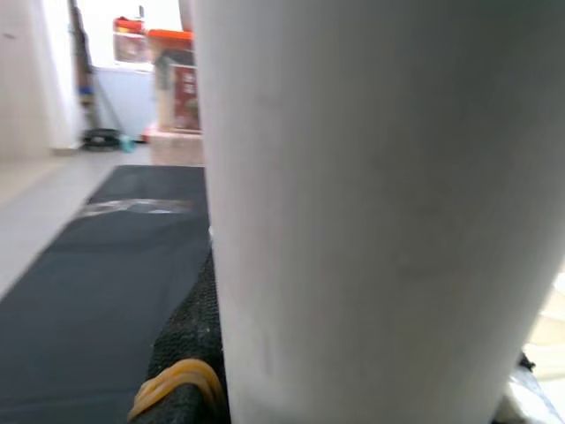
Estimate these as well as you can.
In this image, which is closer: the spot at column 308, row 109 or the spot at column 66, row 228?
The spot at column 308, row 109
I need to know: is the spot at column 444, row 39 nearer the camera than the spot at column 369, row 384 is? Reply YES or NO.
YES
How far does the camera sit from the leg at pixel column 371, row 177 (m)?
About 0.044 m
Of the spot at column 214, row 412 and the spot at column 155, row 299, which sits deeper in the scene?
The spot at column 155, row 299
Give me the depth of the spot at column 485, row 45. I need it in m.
About 0.038 m
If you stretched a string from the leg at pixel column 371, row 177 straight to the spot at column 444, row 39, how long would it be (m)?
About 0.017 m
